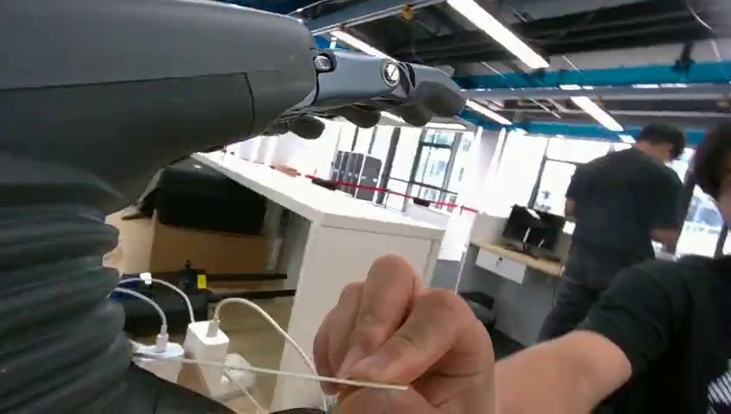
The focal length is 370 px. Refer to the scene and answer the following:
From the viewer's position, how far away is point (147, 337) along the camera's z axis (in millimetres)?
458

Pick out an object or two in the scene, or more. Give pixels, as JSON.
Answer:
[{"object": "card", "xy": [285, 373]}]

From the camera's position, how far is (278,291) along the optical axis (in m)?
0.680

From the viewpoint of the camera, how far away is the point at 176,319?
1.593 feet
